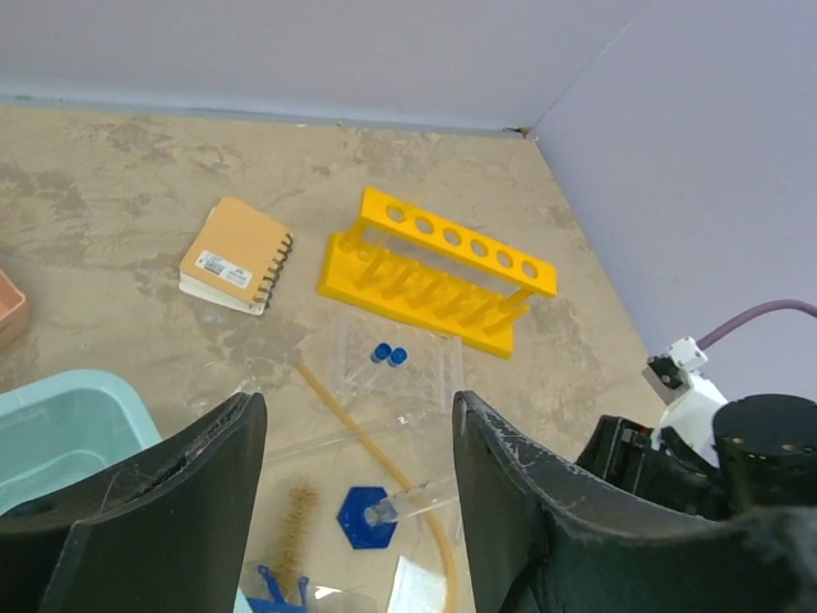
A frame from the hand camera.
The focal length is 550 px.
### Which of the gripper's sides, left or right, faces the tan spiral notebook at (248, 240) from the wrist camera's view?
Left

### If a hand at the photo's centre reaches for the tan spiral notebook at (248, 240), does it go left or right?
Left

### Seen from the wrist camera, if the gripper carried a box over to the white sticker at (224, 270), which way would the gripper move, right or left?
Left

